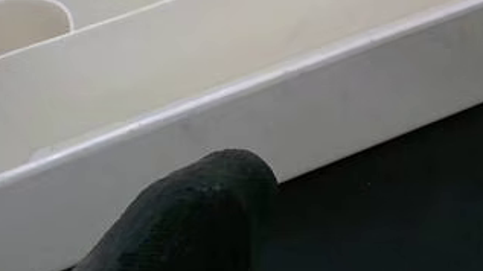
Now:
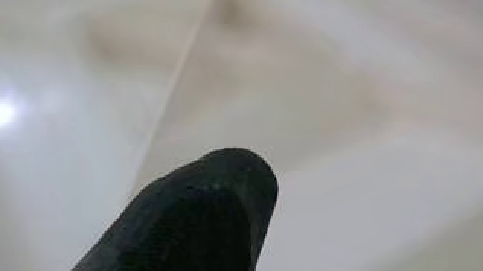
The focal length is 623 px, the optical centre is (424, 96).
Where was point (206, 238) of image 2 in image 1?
on the gripper
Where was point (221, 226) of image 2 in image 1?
on the gripper
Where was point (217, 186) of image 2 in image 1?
on the gripper
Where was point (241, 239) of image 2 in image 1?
on the gripper
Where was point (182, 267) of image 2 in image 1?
on the gripper
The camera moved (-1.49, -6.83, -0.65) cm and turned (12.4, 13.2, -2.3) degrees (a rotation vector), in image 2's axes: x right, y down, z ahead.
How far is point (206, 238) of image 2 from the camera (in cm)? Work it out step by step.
Same point in image 1: it moves with the camera, so can't triangulate
Depth by eye ≈ 7.6 cm
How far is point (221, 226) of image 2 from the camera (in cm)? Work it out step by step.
Same point in image 1: it moves with the camera, so can't triangulate
Depth by eye ≈ 8.0 cm
